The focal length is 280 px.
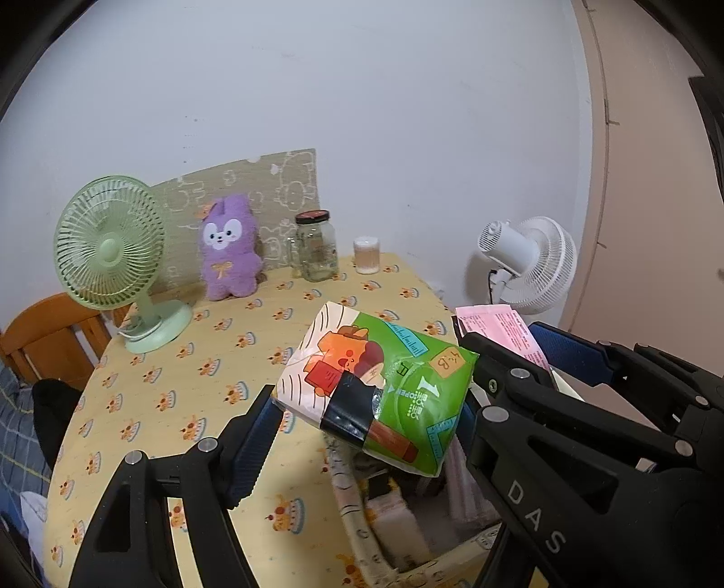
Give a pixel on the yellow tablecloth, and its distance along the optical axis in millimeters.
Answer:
(181, 385), 342 millimeters

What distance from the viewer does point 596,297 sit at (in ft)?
2.858

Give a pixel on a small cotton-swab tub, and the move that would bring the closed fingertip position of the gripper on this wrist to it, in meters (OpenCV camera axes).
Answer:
(367,256), offset (0.004, -0.163, 0.458)

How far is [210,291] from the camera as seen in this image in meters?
0.537

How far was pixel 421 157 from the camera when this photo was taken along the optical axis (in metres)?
0.623

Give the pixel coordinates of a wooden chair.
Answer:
[54,335]

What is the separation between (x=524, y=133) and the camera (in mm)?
638

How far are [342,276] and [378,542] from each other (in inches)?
21.07

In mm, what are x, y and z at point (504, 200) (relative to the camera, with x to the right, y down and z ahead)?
(439, -367, 748)

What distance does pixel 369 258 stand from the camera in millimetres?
592

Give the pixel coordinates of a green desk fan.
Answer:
(113, 263)

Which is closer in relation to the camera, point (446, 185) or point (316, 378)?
point (316, 378)

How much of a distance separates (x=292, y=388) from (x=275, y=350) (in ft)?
1.045

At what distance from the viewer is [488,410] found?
0.065m

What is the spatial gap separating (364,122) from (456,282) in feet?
1.821

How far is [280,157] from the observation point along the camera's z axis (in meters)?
0.535

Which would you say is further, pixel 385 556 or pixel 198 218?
pixel 198 218

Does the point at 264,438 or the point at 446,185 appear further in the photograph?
the point at 446,185

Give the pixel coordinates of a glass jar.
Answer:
(317,247)

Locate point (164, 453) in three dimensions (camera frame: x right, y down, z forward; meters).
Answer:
(-0.243, 0.166, 0.242)

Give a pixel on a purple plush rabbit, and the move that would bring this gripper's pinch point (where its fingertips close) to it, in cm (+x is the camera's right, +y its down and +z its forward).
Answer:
[229,249], offset (-27.8, -17.2, 38.0)

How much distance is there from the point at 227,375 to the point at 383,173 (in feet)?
1.845

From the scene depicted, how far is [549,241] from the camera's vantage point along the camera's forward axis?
603mm
